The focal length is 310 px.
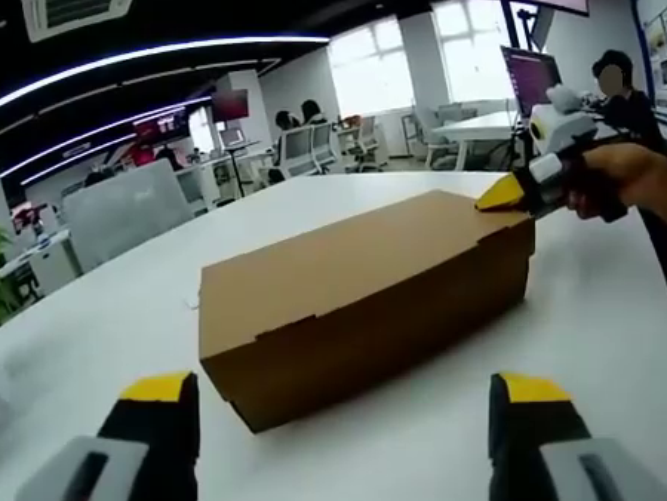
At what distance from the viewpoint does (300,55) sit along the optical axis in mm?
5527

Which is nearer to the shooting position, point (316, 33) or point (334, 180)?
point (334, 180)

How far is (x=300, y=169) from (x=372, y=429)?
302.8 cm

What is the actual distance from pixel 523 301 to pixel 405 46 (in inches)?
212.40

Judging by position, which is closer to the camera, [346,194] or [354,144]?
[346,194]

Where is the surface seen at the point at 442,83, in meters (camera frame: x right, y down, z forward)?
(1.737, -2.646, 4.237)

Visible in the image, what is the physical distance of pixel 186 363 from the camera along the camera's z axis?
298 millimetres

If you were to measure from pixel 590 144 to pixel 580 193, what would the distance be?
62 mm

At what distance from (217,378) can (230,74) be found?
6.638 metres

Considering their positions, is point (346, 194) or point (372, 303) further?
point (346, 194)

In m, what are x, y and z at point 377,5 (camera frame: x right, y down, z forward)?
(0.684, -3.867, 3.766)

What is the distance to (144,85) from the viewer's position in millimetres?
4190

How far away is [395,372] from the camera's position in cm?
24.3

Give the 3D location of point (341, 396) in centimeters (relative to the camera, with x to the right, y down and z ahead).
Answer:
(0.6, 11.7, 23.0)

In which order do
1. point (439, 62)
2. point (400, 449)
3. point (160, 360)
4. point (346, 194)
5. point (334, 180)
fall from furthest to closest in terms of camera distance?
point (439, 62) → point (334, 180) → point (346, 194) → point (160, 360) → point (400, 449)

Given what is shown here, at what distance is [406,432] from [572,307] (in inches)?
8.25

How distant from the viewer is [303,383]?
0.208 m

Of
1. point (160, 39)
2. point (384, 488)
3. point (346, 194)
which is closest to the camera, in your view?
point (384, 488)

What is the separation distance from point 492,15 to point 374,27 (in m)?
2.137

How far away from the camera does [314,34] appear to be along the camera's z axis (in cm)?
466.5

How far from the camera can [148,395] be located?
0.266 feet

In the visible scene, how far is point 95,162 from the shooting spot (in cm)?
438.3

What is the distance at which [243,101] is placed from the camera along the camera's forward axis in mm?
3383
